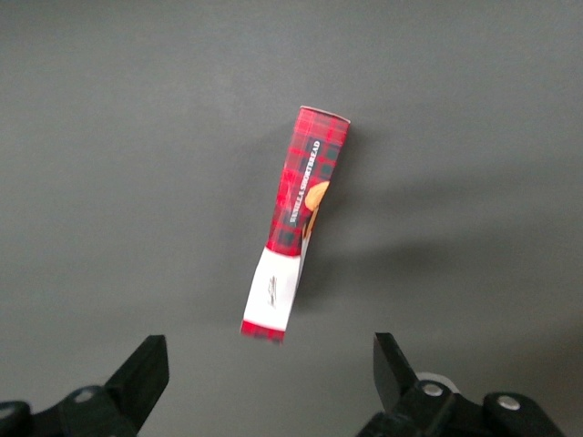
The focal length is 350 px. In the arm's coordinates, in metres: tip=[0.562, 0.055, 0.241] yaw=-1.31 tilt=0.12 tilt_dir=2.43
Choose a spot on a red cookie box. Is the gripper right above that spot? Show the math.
Red cookie box: pixel (298, 218)
Going straight down, the gripper lands at: (294, 246)
Offset right in the picture ≈ 0.004 m
Offset up in the picture ≈ 0.025 m
Picture right, in the arm's axes = (cos(yaw), sin(yaw)) = (cos(-1.31), sin(-1.31)) = (0.258, -0.966)
Picture up, in the arm's axes = (-sin(yaw), cos(yaw)) = (0.966, 0.258)
Move = offset right * picture right + offset up * picture up = 0.004 * (0.258, -0.966) + 0.025 * (0.966, 0.258) = (0.025, 0.003) m
Goal = tip + move = (0.562, 0.055) + (0.025, 0.003) = (0.587, 0.058) m
Distance to move = sqrt(0.025^2 + 0.003^2) = 0.025 m
Lined up (within 0.02 m)? 0.025 >= 0.02, so no
